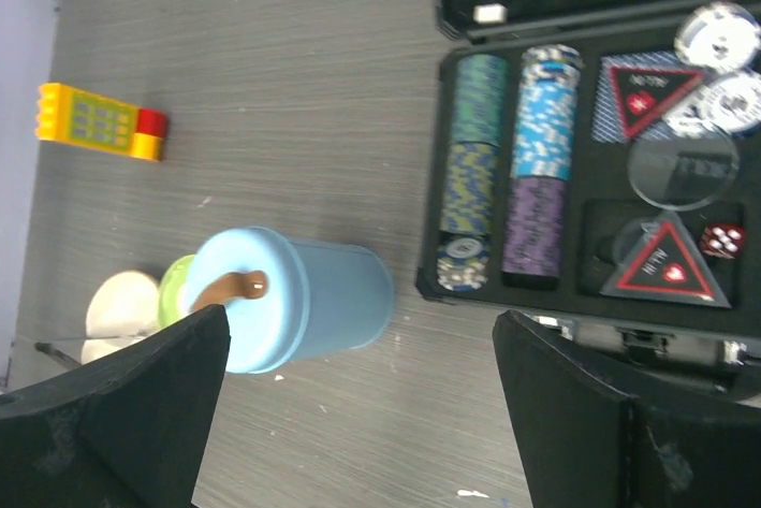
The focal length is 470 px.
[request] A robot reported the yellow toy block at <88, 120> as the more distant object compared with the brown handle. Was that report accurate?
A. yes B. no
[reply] A. yes
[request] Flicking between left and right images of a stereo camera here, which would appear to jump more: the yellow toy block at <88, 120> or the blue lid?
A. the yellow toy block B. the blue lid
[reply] B. the blue lid
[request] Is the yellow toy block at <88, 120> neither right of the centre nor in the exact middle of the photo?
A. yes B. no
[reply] A. yes
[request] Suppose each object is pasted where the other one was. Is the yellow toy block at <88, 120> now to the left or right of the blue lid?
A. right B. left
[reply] A. right
